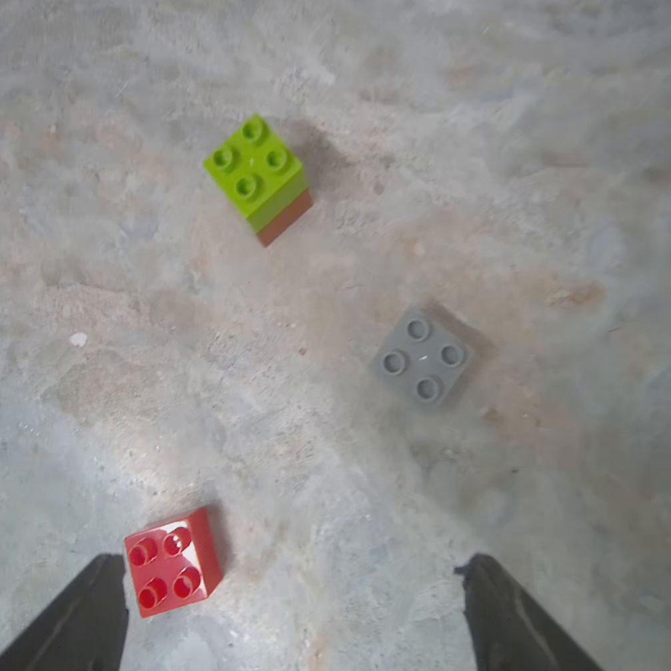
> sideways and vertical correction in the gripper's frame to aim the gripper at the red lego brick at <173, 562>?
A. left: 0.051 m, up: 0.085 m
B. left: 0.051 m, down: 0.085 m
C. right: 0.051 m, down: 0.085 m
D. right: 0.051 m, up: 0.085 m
B. left: 0.051 m, down: 0.085 m
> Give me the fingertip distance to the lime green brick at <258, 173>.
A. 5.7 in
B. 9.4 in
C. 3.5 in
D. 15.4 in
A. 5.7 in
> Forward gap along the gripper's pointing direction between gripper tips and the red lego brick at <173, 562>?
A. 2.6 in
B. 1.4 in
A. 2.6 in
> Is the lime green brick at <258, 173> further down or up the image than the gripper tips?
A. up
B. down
A. up
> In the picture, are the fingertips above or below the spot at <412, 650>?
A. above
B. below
A. above
